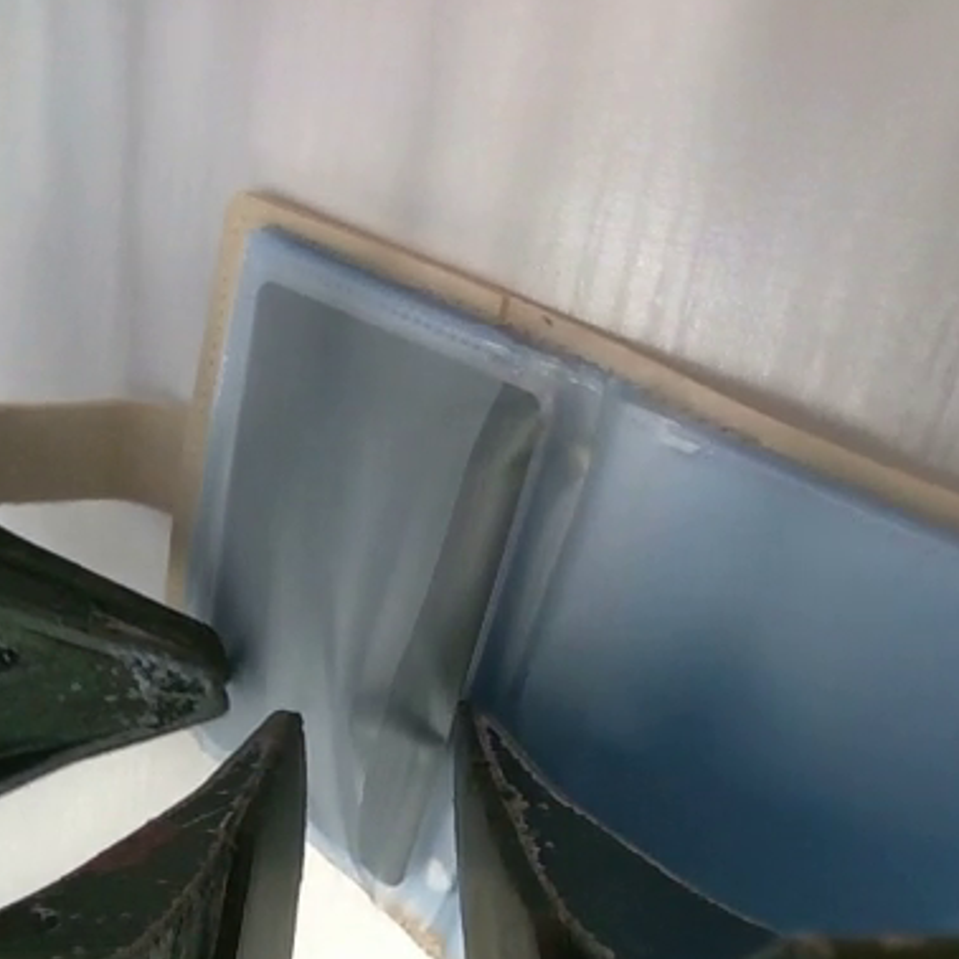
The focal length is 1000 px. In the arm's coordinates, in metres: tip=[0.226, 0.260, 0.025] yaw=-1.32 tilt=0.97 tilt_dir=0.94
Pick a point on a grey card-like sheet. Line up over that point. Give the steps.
Grey card-like sheet: at (432, 592)
Spot straight below the gripper: (418, 719)
Gap right in the picture ≈ 0.002 m
Gap up in the picture ≈ 0.020 m
Picture right, in the arm's axes = (cos(yaw), sin(yaw)) = (cos(-1.32), sin(-1.32)) = (0.248, -0.969)
Picture up, in the arm's axes = (-sin(yaw), cos(yaw)) = (0.969, 0.248)
Move = gap right × picture right + gap up × picture up = 0.002 × (0.248, -0.969) + 0.020 × (0.969, 0.248) = (0.020, 0.003) m
Goal = tip + move = (0.226, 0.260) + (0.020, 0.003) = (0.246, 0.263) m
Length of the move = √(0.020² + 0.003²) = 0.02022 m
Already lined up (within 0.02 m)? 0.02022 ≥ 0.02, so no
